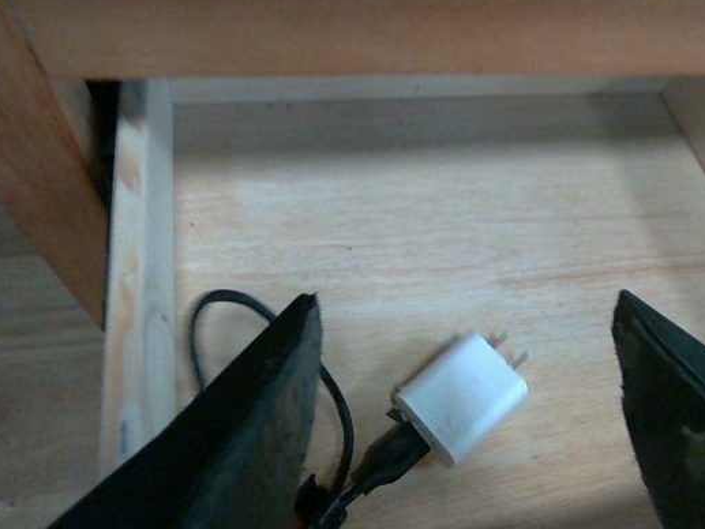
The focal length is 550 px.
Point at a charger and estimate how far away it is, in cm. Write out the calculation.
Location: (468, 389)
Edges: (419, 432), (506, 360)
Apparent size = √((506 − 419)² + (432 − 360)²) = 113 px
True size ≈ 5.3 cm
Distance = focal length × true size ÷ apparent size = 550 × 5.3 ÷ 113 = 25.8 cm
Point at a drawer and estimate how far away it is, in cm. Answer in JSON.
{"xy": [443, 207], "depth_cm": 31.8}
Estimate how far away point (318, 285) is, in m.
0.28
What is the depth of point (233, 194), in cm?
28.7
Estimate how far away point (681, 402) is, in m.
0.08
